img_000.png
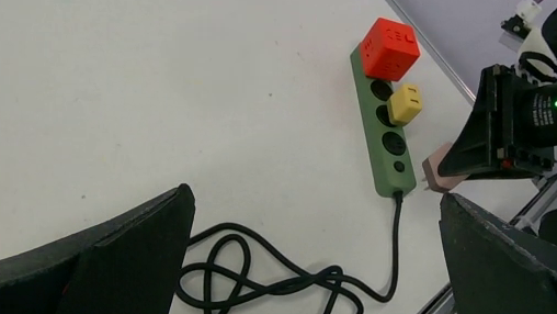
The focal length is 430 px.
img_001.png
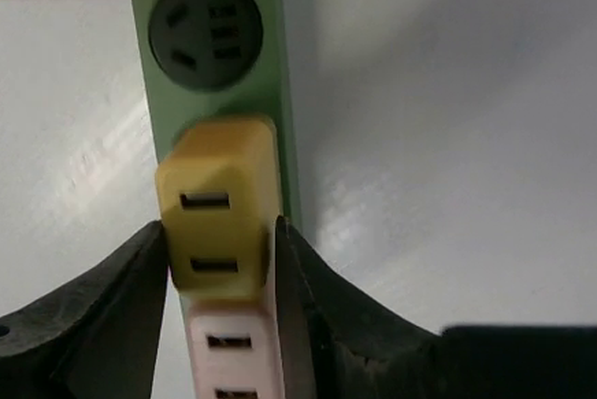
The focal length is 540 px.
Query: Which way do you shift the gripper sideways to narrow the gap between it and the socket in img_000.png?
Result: Right.
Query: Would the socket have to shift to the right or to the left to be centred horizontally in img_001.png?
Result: Right.
